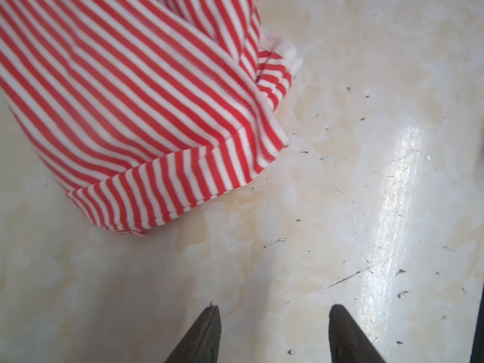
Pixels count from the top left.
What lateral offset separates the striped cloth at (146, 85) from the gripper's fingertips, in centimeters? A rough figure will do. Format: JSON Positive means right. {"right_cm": -7}
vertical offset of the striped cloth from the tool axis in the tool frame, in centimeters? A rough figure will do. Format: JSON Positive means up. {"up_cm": 8}
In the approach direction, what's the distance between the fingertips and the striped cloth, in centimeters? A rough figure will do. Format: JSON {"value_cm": 9}
